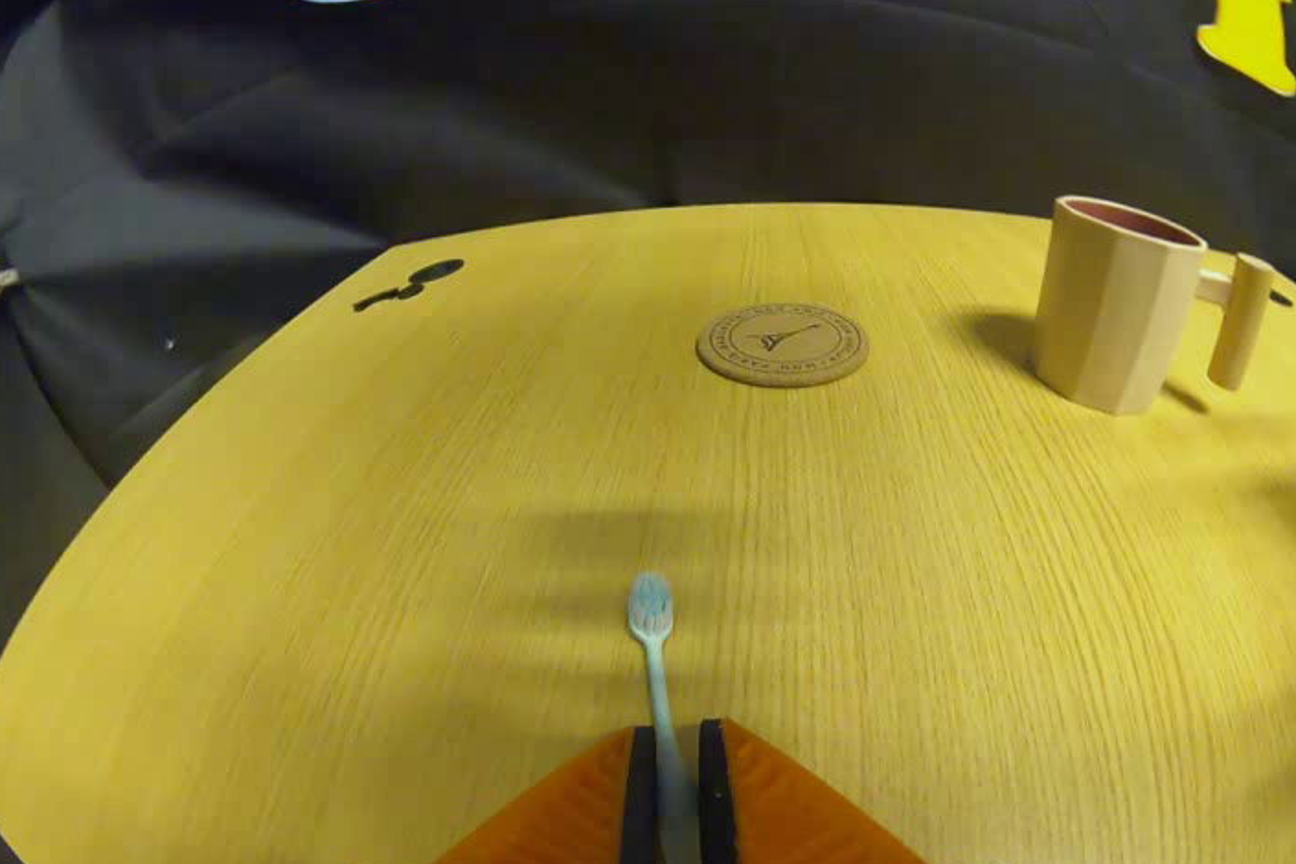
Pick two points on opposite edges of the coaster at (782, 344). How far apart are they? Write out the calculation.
True size ≈ 8.9 cm
Edges: (695, 346), (866, 346)
Size in the image = 866 − 695 = 171 px
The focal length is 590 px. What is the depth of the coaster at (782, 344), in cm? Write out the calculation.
Distance from the camera = focal length × true size ÷ size in the image = 590 × 8.9 ÷ 171 = 30.7 cm
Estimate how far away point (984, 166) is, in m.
0.424
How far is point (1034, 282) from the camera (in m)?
0.342
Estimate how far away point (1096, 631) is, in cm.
15.0
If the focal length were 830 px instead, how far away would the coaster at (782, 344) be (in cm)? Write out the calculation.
Distance from the camera = focal length × true size ÷ size in the image = 830 × 8.9 ÷ 171 = 43.2 cm
